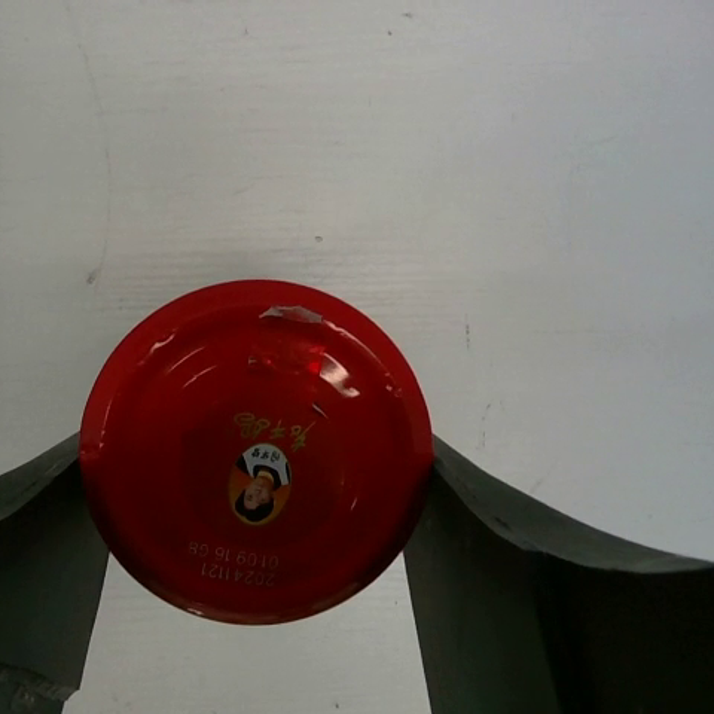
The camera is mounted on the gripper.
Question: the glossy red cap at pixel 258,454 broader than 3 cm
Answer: Yes.

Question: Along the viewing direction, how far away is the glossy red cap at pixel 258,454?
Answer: Approximately 4.2 in.

